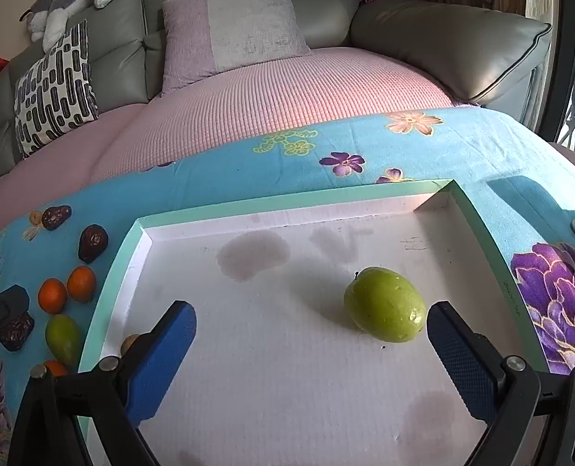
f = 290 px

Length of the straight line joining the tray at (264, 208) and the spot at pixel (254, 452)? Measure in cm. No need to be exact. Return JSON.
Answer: {"result_cm": 18}
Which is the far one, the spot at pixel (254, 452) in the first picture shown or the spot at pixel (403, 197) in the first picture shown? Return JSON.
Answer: {"result": "spot at pixel (403, 197) in the first picture shown"}
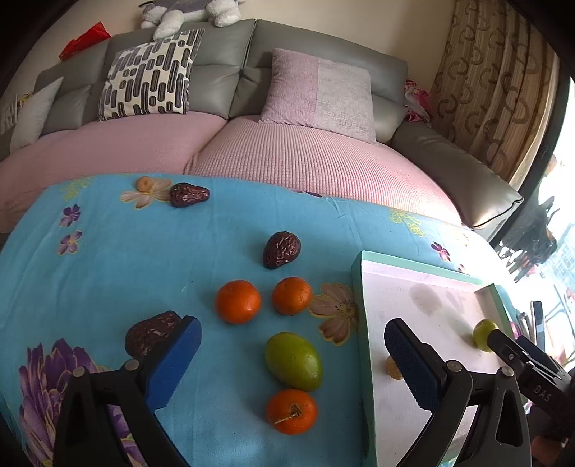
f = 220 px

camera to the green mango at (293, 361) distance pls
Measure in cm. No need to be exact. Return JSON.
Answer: {"result_cm": 14}
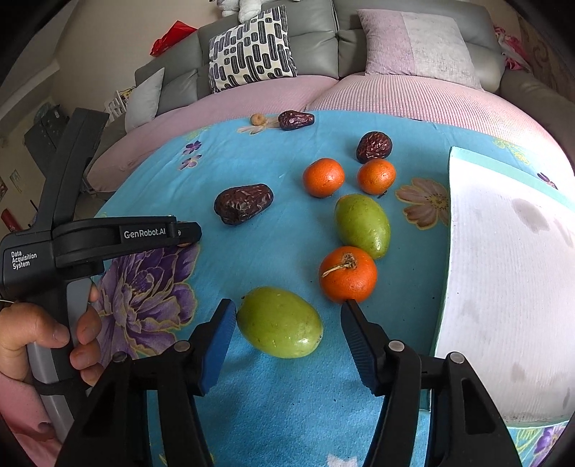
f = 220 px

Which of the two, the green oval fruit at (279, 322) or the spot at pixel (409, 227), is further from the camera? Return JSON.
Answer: {"result": "spot at pixel (409, 227)"}
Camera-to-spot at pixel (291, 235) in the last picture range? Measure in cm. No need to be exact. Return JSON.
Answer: {"result_cm": 18}
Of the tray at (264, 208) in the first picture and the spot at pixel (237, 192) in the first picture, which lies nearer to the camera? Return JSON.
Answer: {"result": "tray at (264, 208) in the first picture"}
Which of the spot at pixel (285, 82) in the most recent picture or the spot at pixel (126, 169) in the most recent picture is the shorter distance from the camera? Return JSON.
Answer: {"result": "spot at pixel (285, 82) in the most recent picture"}
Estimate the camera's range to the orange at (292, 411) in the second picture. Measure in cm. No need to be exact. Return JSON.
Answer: {"result_cm": 12}
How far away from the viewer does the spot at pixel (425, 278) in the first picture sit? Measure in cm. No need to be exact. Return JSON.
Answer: {"result_cm": 18}
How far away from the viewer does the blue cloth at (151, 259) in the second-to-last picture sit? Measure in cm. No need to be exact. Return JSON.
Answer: {"result_cm": 20}
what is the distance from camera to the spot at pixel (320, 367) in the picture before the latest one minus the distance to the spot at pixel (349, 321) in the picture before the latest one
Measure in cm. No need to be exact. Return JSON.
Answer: {"result_cm": -6}
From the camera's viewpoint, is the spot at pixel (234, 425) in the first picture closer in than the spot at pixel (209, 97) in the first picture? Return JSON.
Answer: {"result": true}
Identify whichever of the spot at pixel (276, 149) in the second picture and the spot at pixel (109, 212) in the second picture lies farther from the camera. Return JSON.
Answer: {"result": "spot at pixel (276, 149) in the second picture"}
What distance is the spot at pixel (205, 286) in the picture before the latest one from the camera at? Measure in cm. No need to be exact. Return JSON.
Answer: {"result_cm": 20}
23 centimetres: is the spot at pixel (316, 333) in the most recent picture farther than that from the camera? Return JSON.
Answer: {"result": false}
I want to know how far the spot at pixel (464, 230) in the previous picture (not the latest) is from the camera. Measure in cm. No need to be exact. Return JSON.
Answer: {"result_cm": 44}
